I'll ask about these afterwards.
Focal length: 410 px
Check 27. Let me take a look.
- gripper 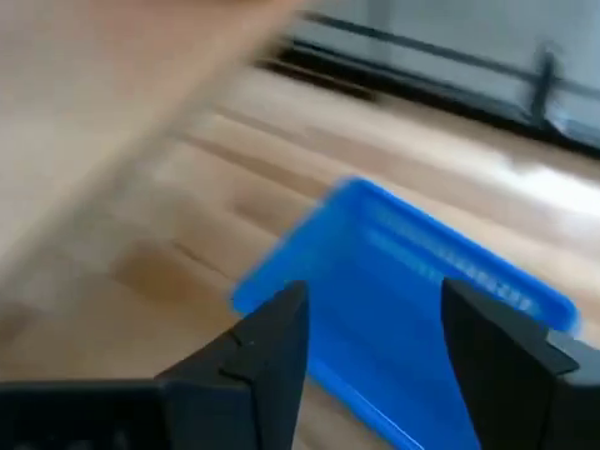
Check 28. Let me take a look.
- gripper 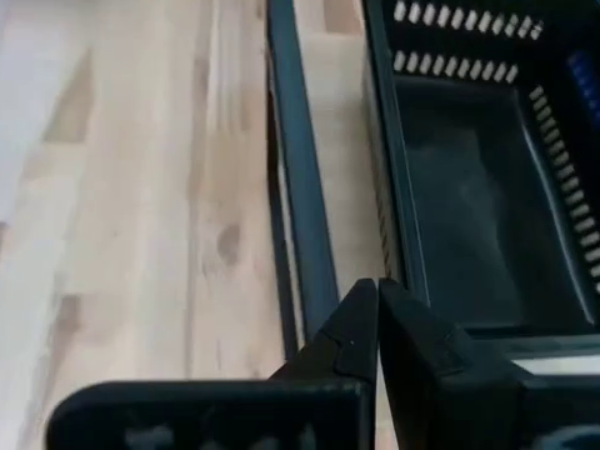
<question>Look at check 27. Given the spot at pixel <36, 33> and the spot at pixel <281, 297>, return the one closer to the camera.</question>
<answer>spot at pixel <281, 297></answer>
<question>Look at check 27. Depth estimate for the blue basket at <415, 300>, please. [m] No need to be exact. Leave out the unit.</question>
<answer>0.27</answer>
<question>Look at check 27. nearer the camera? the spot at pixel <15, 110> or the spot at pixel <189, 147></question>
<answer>spot at pixel <15, 110></answer>
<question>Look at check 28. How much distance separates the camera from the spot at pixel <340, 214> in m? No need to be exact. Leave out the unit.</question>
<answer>0.18</answer>
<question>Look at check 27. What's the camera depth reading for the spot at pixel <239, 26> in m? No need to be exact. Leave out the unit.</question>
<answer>0.22</answer>
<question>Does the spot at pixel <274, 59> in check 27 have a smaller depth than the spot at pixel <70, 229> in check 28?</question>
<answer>No.</answer>
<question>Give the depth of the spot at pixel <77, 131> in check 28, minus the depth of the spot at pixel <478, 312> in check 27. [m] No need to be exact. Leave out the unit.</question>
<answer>0.28</answer>
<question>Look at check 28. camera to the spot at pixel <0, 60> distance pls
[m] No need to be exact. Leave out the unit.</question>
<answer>0.39</answer>
